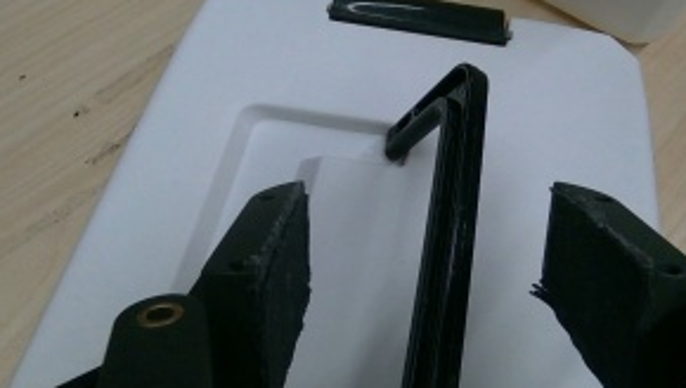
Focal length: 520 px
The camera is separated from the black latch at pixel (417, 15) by 19.6 cm.
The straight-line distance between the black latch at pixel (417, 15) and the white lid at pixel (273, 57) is 5.8 cm.
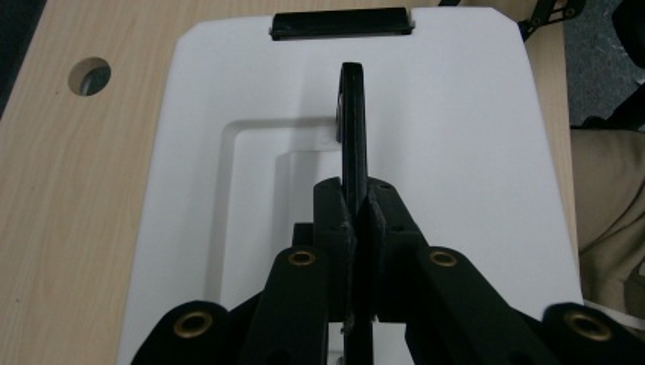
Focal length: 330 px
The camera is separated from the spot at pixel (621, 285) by 36.7 cm.
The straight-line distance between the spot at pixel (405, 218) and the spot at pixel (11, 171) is 44.9 cm.
